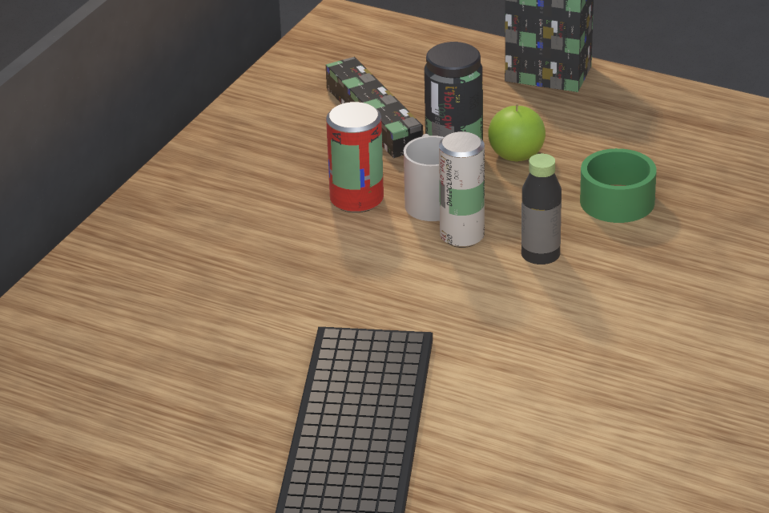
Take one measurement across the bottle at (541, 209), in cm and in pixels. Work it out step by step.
Real span ≈ 4.5 cm
Edge pixels: (521, 209), (561, 209)
Apparent span = 561 - 521 = 40 px
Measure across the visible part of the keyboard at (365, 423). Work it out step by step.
Real span ≈ 13.2 cm
Edge pixels: (298, 413), (417, 432)
Apparent span = √((417 - 298)² + (432 - 413)²) = 121 px
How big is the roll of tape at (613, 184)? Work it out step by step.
Real span ≈ 8.9 cm
Edge pixels: (581, 184), (655, 186)
Apparent span = √((655 - 581)² + (186 - 184)²) = 74 px
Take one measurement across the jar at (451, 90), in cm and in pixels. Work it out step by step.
Real span ≈ 7.0 cm
Edge pixels: (424, 90), (482, 90)
Apparent span = 482 - 424 = 58 px
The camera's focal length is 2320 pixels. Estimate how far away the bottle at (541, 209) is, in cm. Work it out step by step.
Distance from the camera = focal length × real span / apparent span = 2320 × 4.5 / 40 = 261.0 cm
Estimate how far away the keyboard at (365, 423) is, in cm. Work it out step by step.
Distance from the camera = focal length × real span / apparent span = 2320 × 13.2 / 121 = 253.1 cm
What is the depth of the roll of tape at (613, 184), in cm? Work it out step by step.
Distance from the camera = focal length × real span / apparent span = 2320 × 8.9 / 74 = 279.0 cm
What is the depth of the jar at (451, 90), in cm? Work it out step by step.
Distance from the camera = focal length × real span / apparent span = 2320 × 7.0 / 58 = 280.0 cm
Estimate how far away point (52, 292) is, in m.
2.706
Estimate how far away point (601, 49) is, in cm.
443.7
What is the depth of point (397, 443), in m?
2.439
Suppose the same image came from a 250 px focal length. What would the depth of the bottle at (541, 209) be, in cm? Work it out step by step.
Distance from the camera = focal length × real span / apparent span = 250 × 4.5 / 40 = 28.1 cm
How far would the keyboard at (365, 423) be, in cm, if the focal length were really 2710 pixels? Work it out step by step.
Distance from the camera = focal length × real span / apparent span = 2710 × 13.2 / 121 = 295.6 cm
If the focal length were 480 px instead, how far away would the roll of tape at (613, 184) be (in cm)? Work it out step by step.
Distance from the camera = focal length × real span / apparent span = 480 × 8.9 / 74 = 57.7 cm
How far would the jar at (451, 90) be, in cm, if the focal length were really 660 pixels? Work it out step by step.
Distance from the camera = focal length × real span / apparent span = 660 × 7.0 / 58 = 79.7 cm
